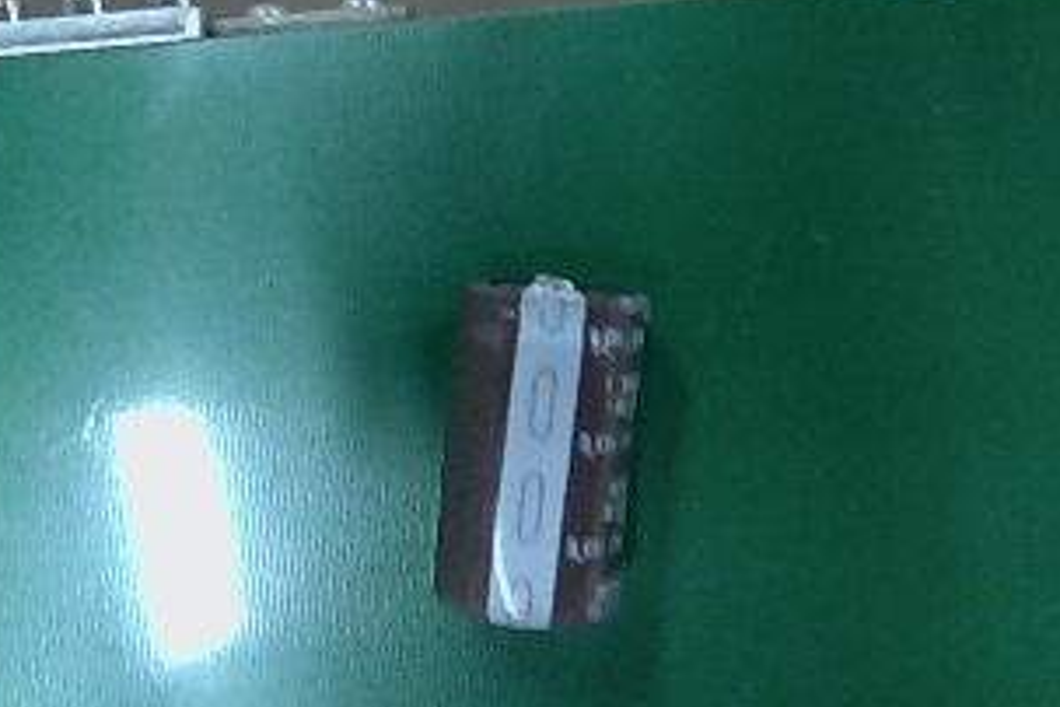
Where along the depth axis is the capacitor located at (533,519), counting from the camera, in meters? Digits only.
0.256
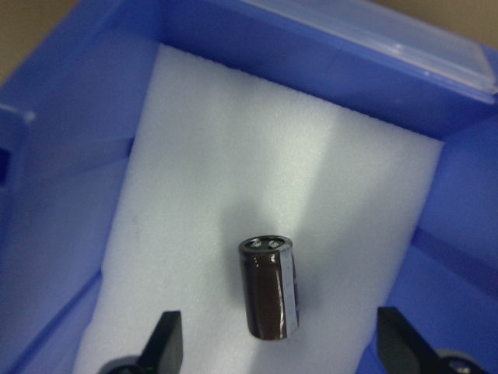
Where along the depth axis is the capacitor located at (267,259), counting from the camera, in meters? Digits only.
0.201
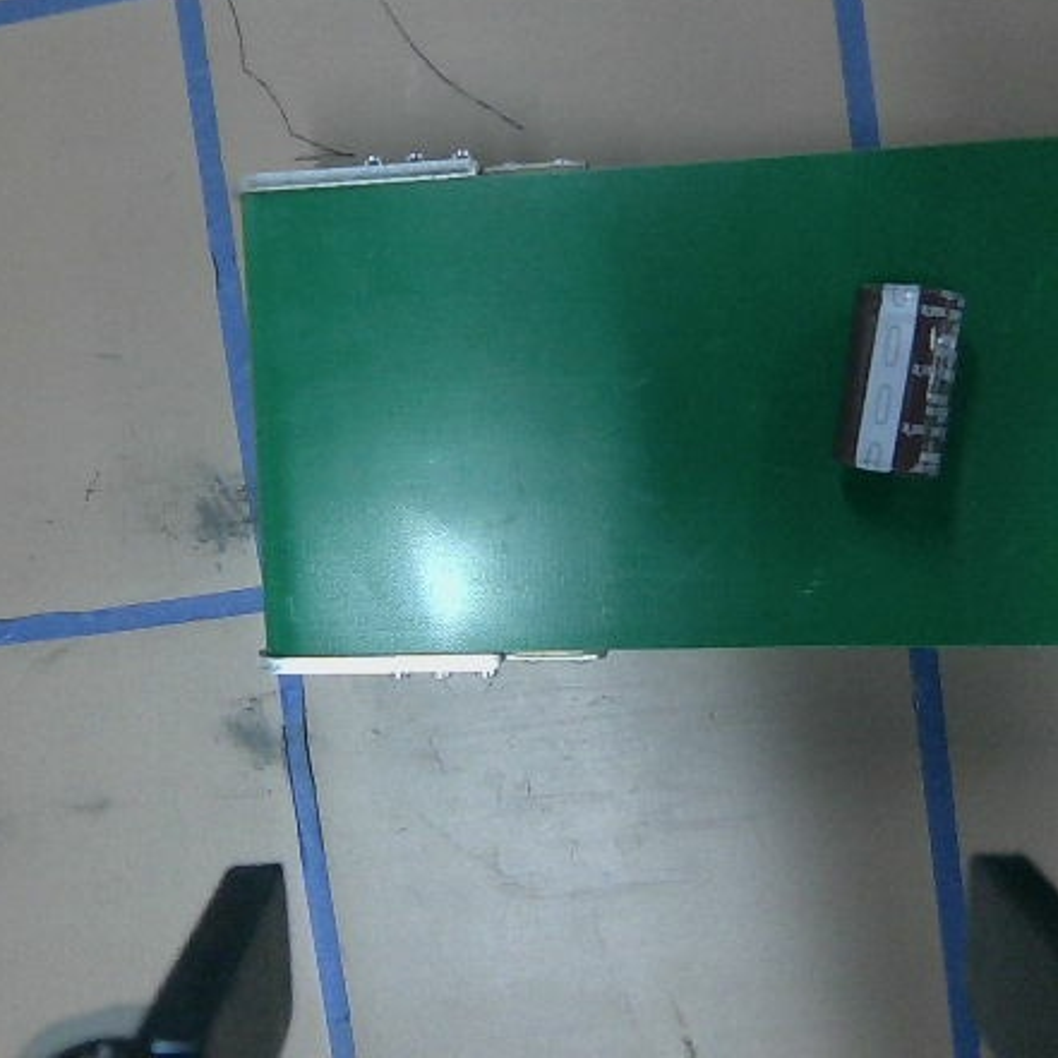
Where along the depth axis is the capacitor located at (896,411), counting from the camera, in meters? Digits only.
0.313
